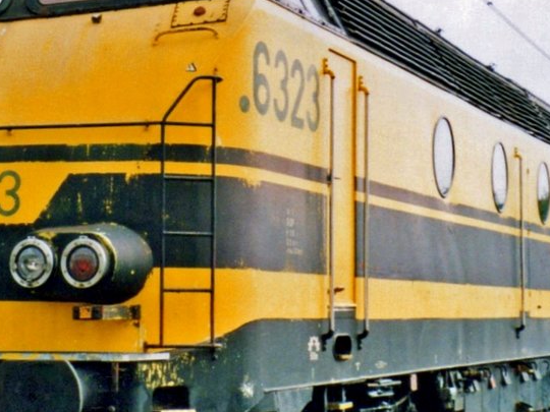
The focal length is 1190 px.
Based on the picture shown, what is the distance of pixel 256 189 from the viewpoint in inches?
244

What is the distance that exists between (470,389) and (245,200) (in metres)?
4.51

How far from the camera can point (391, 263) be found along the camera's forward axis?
26.0ft

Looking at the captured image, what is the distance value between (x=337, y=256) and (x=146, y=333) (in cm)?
170

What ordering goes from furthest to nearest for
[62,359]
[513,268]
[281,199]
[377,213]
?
[513,268], [377,213], [281,199], [62,359]

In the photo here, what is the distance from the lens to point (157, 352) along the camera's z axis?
5600 mm

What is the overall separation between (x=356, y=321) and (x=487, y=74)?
4904 mm

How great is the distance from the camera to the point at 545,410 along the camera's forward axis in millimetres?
13357

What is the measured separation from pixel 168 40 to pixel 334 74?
134 cm

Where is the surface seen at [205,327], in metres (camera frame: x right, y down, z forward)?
(-0.34, 0.60, 5.88)

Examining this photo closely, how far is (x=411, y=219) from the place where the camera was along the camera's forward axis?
27.3 ft

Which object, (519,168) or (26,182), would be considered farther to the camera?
(519,168)

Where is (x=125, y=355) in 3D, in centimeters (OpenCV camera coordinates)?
(-67, 68, 535)

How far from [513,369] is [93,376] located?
6815 mm

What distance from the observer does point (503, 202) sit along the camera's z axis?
34.9 ft

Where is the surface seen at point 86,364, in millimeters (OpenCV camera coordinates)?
(-864, 729, 5406)

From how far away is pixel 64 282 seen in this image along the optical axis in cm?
557

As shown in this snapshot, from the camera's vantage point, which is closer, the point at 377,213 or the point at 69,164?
the point at 69,164

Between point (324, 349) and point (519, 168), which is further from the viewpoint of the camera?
point (519, 168)

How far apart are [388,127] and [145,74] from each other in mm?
2345

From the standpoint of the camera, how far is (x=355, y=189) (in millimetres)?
7358

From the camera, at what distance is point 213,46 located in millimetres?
6050

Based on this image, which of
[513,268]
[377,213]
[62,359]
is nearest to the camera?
[62,359]
